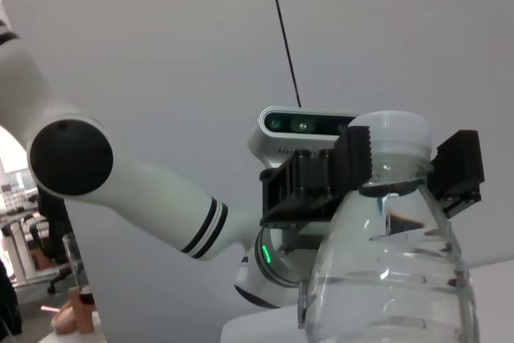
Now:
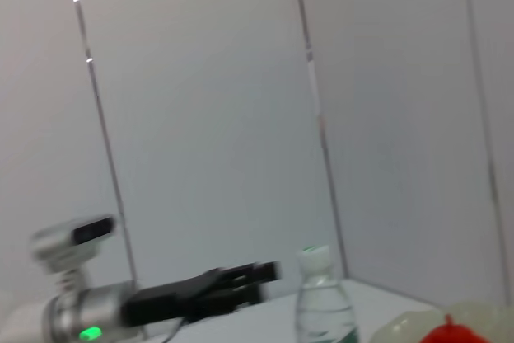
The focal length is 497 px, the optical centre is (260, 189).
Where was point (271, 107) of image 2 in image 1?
[496, 25]
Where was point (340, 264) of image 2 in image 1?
out of view
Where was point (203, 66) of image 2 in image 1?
out of view
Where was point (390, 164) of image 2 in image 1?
out of view
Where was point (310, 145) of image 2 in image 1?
out of view
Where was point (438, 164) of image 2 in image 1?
out of view
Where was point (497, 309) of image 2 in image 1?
out of view
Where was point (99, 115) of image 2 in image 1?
[287, 54]
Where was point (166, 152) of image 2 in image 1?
[361, 91]
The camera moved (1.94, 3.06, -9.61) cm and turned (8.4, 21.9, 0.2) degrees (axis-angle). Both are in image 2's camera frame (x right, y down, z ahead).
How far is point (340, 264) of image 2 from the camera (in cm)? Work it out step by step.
In image 1: out of view, so can't triangulate
Depth ≈ 99.2 cm
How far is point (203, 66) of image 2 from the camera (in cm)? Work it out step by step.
In image 1: out of view, so can't triangulate
Depth ≈ 89.8 cm
